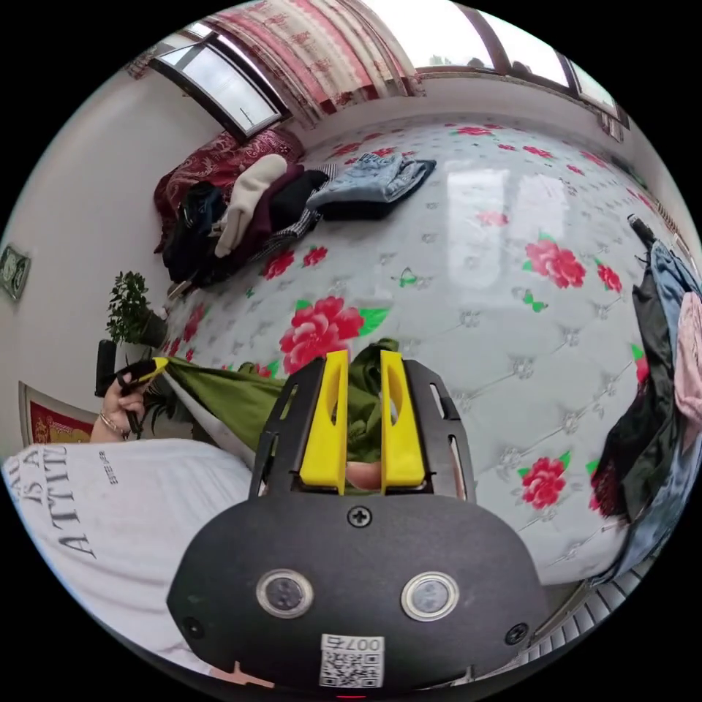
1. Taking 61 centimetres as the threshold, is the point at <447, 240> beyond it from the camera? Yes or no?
No.
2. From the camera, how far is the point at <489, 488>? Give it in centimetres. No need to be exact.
21
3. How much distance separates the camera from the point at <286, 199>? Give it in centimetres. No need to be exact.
52
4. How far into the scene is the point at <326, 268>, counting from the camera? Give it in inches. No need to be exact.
19
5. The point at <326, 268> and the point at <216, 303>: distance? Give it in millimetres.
525
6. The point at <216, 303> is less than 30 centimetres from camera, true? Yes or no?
No.
